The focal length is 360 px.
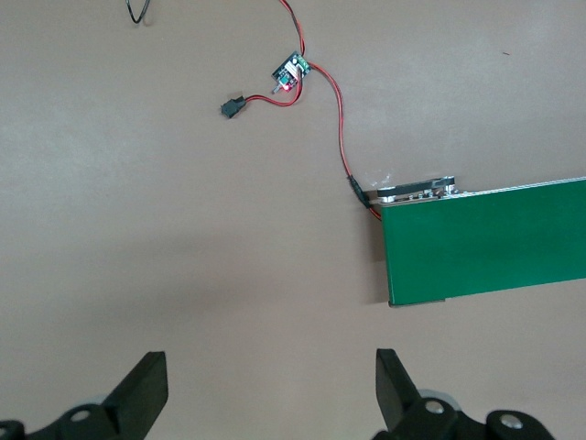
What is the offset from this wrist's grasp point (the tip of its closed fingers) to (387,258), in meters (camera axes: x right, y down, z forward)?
(0.144, -0.013, 0.353)

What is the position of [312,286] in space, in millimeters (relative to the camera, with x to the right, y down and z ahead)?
(28, 104, 591)

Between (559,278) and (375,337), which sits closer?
(559,278)

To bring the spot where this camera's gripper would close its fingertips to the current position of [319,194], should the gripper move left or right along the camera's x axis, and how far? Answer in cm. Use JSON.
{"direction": "right", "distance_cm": 4.7}

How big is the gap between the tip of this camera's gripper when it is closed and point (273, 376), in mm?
499

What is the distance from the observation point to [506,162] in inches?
22.02

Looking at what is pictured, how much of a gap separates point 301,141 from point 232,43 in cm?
17.6

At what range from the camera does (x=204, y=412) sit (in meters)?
0.63

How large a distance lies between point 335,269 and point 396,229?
131 millimetres

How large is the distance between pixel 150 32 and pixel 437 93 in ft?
1.44

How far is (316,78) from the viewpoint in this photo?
21.00 inches

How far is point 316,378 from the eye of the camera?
0.62 metres

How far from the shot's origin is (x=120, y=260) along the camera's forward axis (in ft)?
1.90

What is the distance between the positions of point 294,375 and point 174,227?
0.33 meters

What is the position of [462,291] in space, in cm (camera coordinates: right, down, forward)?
(24.6, 10.0, 51.9)

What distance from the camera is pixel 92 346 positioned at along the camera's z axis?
603mm

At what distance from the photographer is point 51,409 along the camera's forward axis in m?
0.62

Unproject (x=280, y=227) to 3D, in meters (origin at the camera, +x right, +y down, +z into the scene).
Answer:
(-0.025, 0.006, 0.573)

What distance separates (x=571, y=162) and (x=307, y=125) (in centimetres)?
42.6

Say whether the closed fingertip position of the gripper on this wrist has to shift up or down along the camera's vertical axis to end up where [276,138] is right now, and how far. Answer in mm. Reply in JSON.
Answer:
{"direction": "up", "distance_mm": 194}

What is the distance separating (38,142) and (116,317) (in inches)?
11.95

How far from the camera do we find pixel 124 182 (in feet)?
1.83

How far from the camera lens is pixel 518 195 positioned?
1.637 ft

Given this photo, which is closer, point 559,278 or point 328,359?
point 559,278
